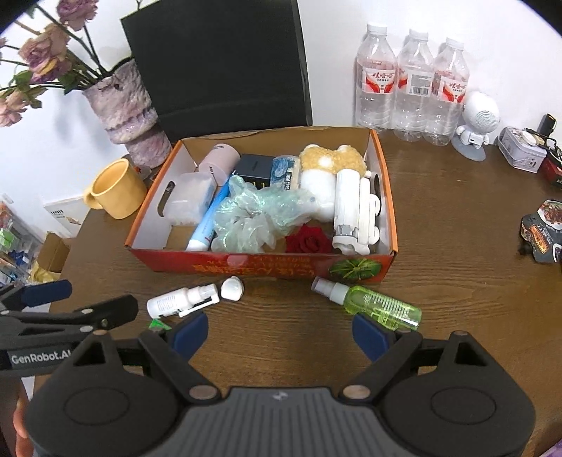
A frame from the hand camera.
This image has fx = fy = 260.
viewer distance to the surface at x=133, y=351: 3.0in
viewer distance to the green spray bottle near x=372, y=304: 10.3in
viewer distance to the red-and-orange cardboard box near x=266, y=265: 11.4in
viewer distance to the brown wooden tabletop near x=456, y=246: 12.1in
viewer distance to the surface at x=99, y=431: 1.3in
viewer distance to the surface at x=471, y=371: 2.1in
